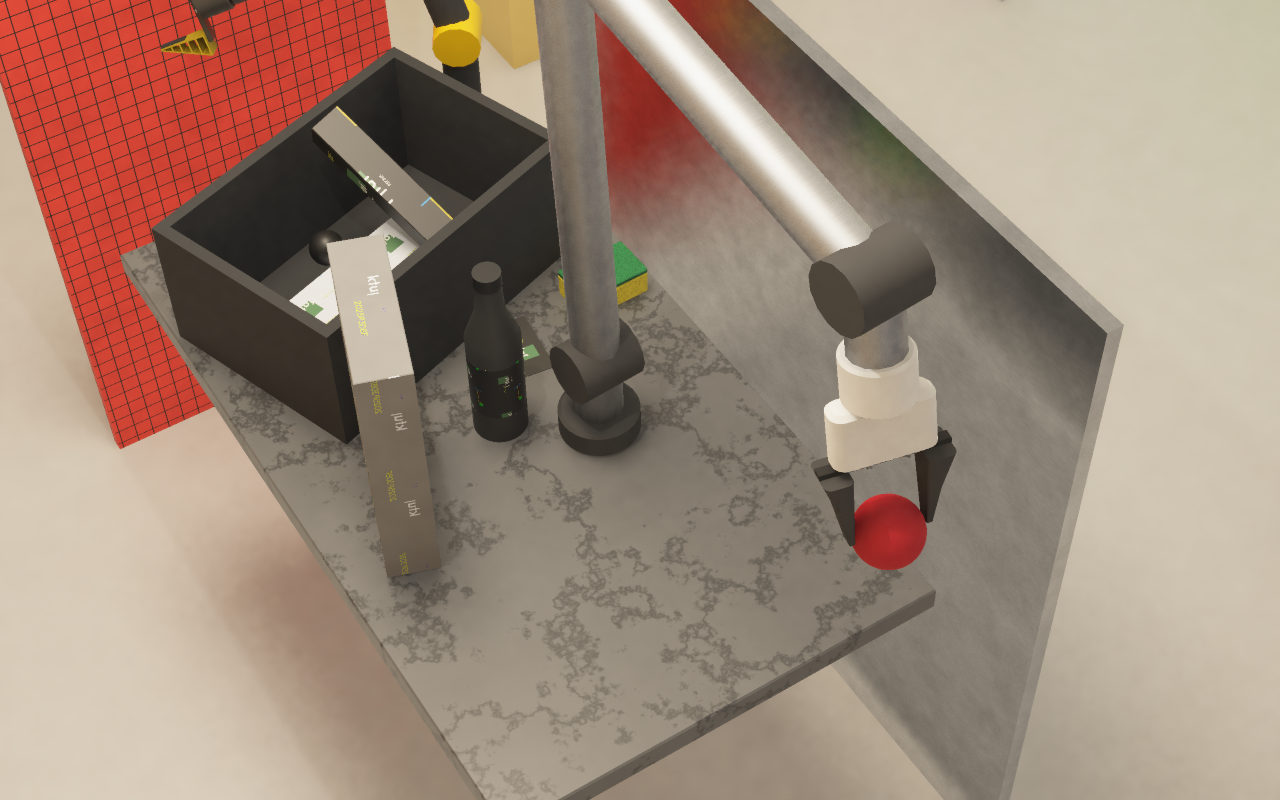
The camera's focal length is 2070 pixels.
<question>How far into the scene is the bottle at (494, 360), counting from the camera?</question>
<answer>Approximately 2.13 m</answer>
<question>How much is the distance from point (746, 723) to the ball at (889, 531)?</question>
<answer>Approximately 1.07 m</answer>
<question>Which of the box at (385, 403) and point (395, 152) is at the front, depth-wise?</question>
<answer>The box at (385, 403)</answer>
<question>Which has more distance from the camera: point (299, 235) or the ball at (889, 531)?</question>
<answer>Point (299, 235)</answer>
<question>Compute the norm of the vector from point (299, 235) to the box at (385, 403).</question>
<answer>Approximately 0.55 m</answer>
<question>What depth does the camera see point (958, 483) at?</question>
<answer>Approximately 2.30 m</answer>
<question>Tell me if point (746, 723) is nearer to the camera than 2 m. Answer yes or no.</question>
<answer>No</answer>
<question>i need the depth for point (1014, 607)</question>
<answer>Approximately 2.31 m</answer>
